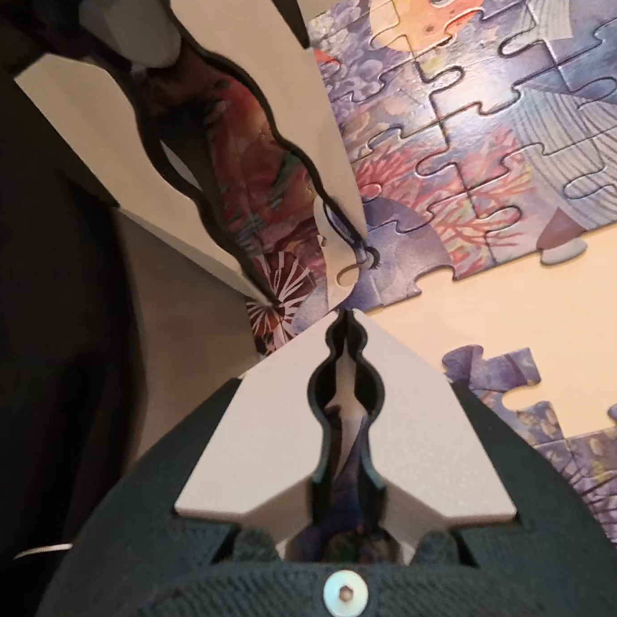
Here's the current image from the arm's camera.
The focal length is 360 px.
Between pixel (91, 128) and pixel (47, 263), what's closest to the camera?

pixel (91, 128)

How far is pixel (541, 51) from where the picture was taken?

14.8 cm

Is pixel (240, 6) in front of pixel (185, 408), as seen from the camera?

yes

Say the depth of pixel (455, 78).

16.1 cm

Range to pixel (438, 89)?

16.2 cm

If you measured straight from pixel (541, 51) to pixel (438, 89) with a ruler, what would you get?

4.1 cm

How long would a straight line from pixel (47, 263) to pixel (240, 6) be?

14.3 cm

